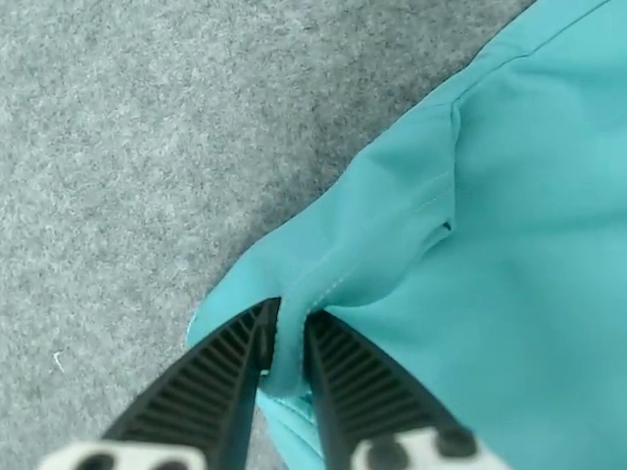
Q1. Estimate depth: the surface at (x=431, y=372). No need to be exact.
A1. Looks like 0.17 metres.

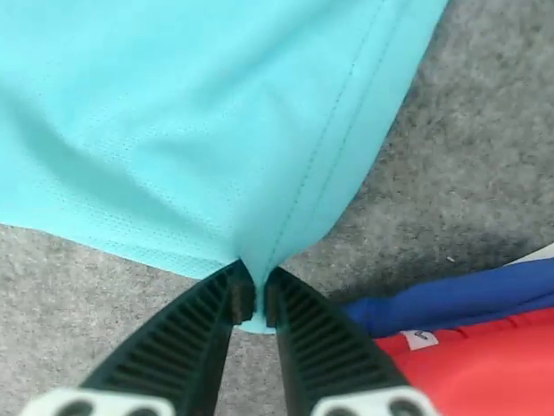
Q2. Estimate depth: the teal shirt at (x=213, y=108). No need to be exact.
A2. Looks like 0.14 metres.

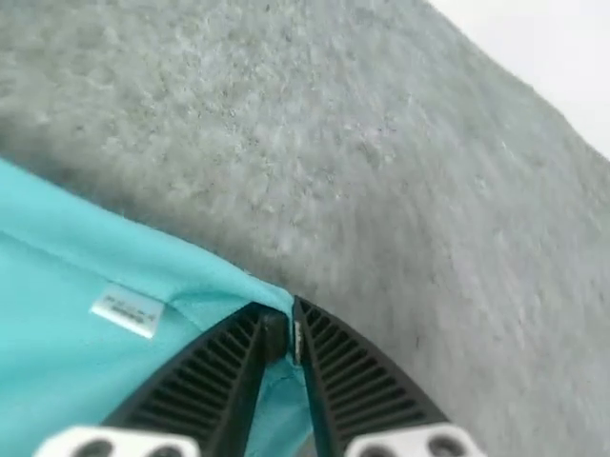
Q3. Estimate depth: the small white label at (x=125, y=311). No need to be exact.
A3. Looks like 0.12 metres.

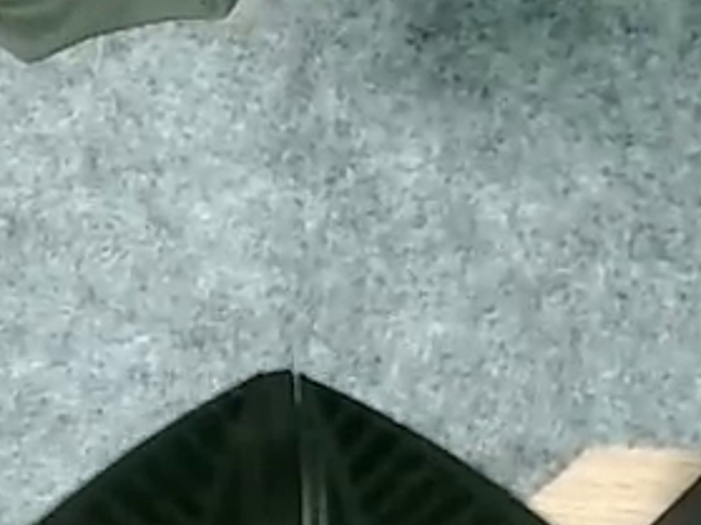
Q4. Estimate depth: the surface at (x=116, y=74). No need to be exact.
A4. Looks like 0.17 metres.

